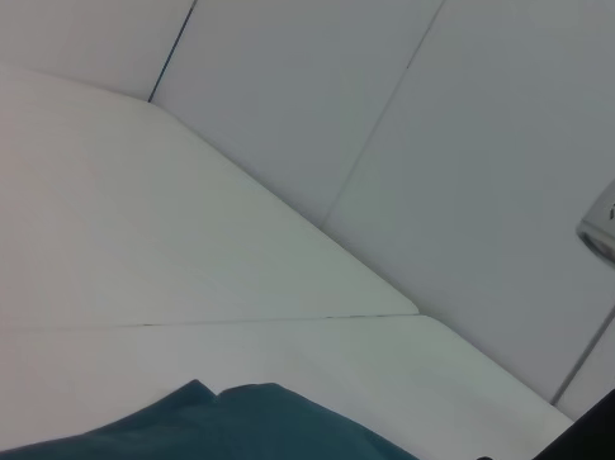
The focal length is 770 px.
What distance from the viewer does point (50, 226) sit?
648mm

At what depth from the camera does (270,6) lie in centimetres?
111.2

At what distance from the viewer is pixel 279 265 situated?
0.841 metres

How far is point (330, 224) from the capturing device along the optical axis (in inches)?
41.46

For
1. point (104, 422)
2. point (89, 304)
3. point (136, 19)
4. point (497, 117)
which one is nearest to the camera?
point (104, 422)

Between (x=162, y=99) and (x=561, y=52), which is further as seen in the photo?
(x=162, y=99)

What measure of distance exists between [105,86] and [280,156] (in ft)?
0.938

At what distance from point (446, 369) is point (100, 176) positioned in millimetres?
413

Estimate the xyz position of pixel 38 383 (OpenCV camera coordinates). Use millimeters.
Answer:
(-153, 87, 451)

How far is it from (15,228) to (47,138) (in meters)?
0.258

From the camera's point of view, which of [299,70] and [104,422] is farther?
[299,70]

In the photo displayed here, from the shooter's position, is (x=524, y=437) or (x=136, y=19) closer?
(x=524, y=437)

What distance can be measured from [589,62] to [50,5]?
677 mm

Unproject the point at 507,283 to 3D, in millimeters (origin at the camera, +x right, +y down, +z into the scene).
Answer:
(235, 63, 902)

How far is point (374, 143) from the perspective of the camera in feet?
3.331

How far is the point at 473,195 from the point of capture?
93.1 cm

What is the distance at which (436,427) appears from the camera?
0.657m

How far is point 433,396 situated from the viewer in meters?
0.719

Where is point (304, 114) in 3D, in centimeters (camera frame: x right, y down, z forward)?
(-0.4, -16.2, 108.1)

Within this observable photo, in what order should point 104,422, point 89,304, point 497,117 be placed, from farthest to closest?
point 497,117
point 89,304
point 104,422

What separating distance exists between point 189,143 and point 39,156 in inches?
13.87

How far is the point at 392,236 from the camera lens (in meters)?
0.996

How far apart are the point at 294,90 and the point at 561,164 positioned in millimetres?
396
